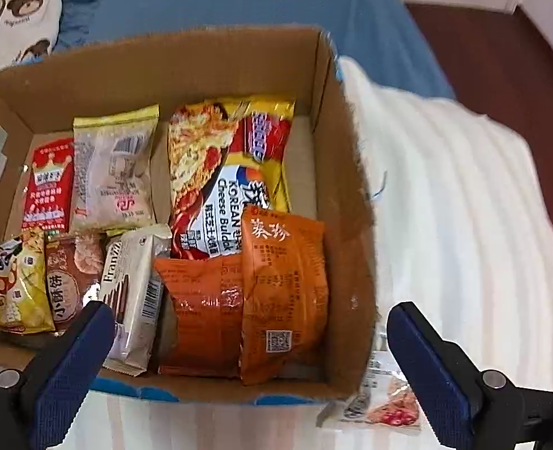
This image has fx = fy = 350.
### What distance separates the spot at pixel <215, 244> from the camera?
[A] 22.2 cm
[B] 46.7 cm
A

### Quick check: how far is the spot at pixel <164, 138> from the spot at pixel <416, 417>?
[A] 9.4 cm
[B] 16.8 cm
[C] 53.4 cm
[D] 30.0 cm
D

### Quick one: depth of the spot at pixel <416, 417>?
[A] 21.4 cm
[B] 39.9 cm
A

